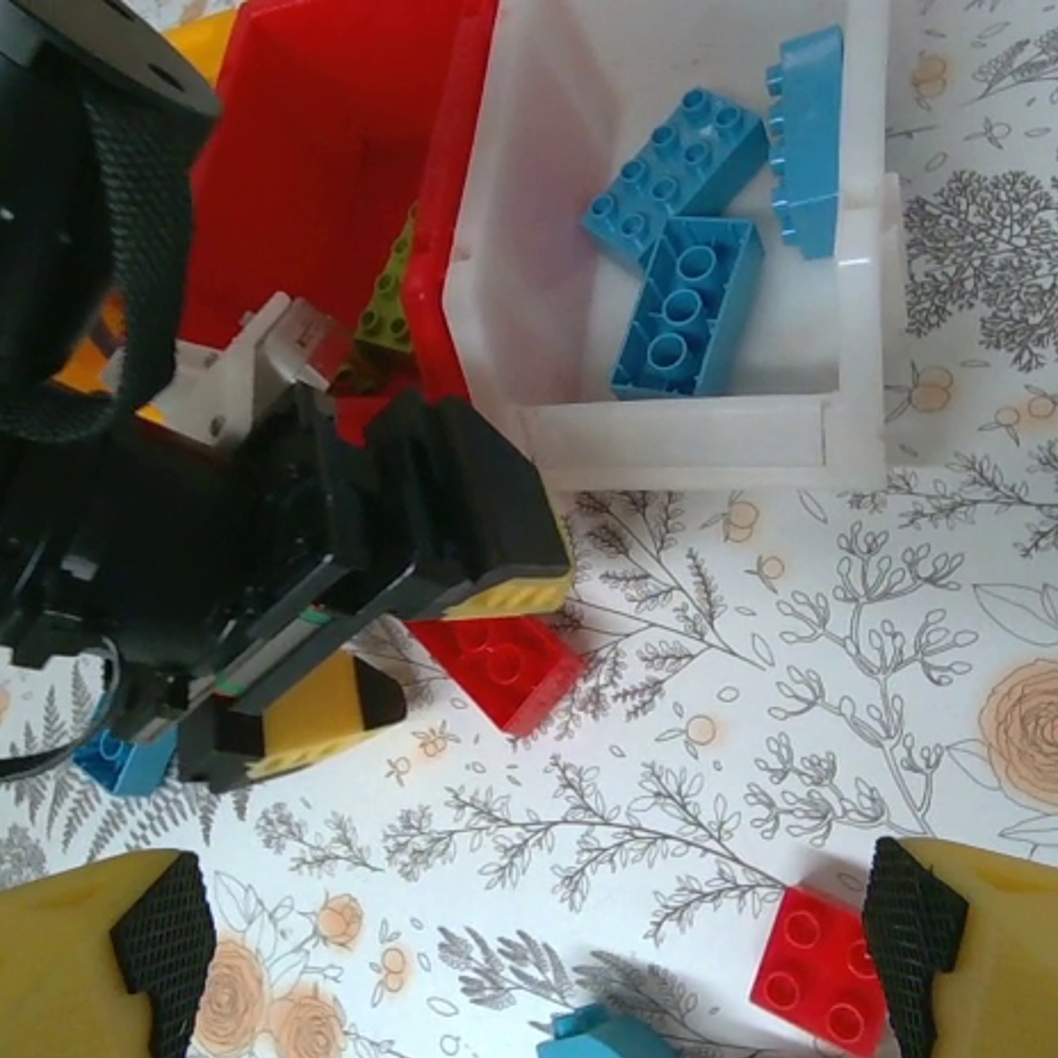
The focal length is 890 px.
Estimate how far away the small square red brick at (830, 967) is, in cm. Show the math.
Actual size ≈ 3.3 cm
Endpoints: (809, 1033), (851, 907)
Size in pixels = sqrt((851 - 809)^2 + (1033 - 907)^2) = 133 px
Distance = focal length * actual size / size in pixels = 890 * 3.3 / 133 = 22.1 cm
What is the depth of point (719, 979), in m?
0.253
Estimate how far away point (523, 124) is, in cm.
28.2
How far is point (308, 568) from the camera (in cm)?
18.7
